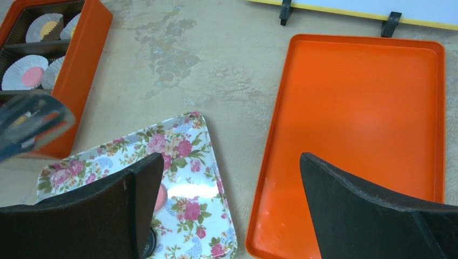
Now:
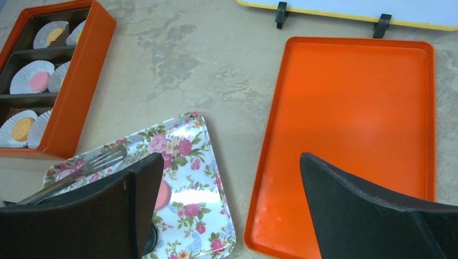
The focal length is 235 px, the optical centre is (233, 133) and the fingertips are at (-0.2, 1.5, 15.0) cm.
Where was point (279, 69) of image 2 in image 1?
[283, 68]
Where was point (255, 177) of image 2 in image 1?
[258, 180]
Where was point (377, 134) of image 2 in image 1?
[383, 136]
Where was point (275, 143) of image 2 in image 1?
[278, 145]
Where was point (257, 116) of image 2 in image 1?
[259, 117]
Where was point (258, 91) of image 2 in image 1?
[261, 91]
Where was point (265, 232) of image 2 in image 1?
[268, 238]
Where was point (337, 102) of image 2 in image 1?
[342, 103]
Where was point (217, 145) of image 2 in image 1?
[218, 147]
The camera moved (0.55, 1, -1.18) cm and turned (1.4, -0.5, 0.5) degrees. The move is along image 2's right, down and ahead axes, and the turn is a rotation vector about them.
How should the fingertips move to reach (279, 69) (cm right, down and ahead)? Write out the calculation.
Match in image 1: (283, 68)
Lens distortion: small
With the camera's turn undone = (283, 68) rotated by (-1.4, 0.5, -0.5) degrees = (284, 74)
Disparity in x = 284 − 279 = 5 px, too small to triangulate
Depth by eye ≈ 35.9 cm
Right of the camera = (x − centre x) × depth ÷ focal length = (279 − 233) × 35.9 ÷ 235 = 7.0 cm
Down from the camera = (y − centre y) × depth ÷ focal length = (69 − 133) × 35.9 ÷ 235 = -9.8 cm
From the fingertips = (right, down, depth) − fingertips = (7.0, -9.8, 35.9) − (-0.2, 1.5, 15.0) = (7.2, -11.3, 20.9) cm
If I closed now, would that point be between the fingertips? no
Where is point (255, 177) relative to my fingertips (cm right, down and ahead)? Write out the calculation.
Match in image 1: (258, 180)
Lens distortion: small
With the camera's turn undone = (258, 180) rotated by (-1.4, 0.5, -0.5) degrees = (261, 186)
Disparity in y = 186 − 177 = 9 px, too small to triangulate
Depth by eye ≈ 31.4 cm
Right of the camera = (x − centre x) × depth ÷ focal length = (255 − 233) × 31.4 ÷ 235 = 2.9 cm
Down from the camera = (y − centre y) × depth ÷ focal length = (177 − 133) × 31.4 ÷ 235 = 5.9 cm
From the fingertips = (right, down, depth) − fingertips = (2.9, 5.9, 31.4) − (-0.2, 1.5, 15.0) = (3.1, 4.4, 16.4) cm
If I closed now, would that point be between the fingertips? no
